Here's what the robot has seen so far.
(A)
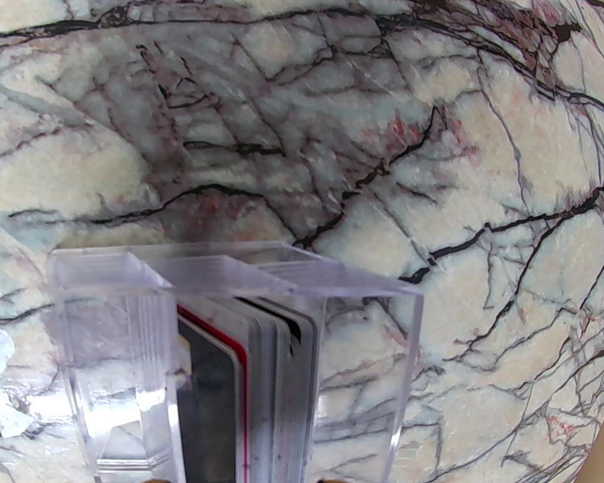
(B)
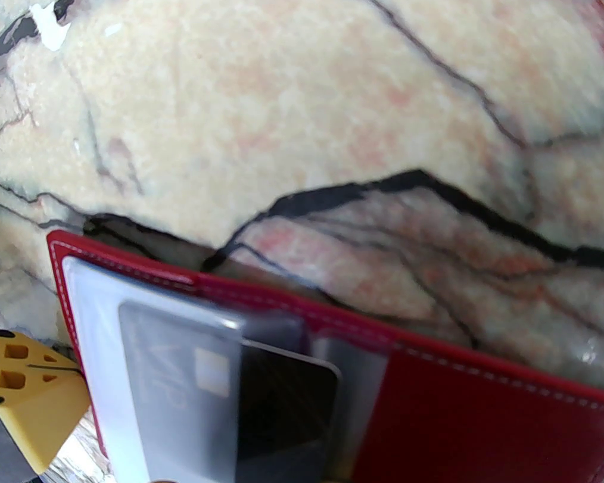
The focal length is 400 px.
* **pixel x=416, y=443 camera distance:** 7.1 centimetres.
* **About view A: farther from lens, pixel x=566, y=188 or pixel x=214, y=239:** Pixel x=566, y=188.
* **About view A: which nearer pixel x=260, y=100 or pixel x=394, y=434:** Pixel x=260, y=100.
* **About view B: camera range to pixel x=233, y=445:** 8.8 centimetres.
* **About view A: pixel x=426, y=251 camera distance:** 17.9 centimetres.
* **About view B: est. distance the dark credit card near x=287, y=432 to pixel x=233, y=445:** 1.7 centimetres.
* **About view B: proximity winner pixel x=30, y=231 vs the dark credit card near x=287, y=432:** The dark credit card near x=287, y=432.
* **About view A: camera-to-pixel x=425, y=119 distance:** 16.9 centimetres.
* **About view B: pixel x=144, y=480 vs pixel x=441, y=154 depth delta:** 5.2 centimetres.
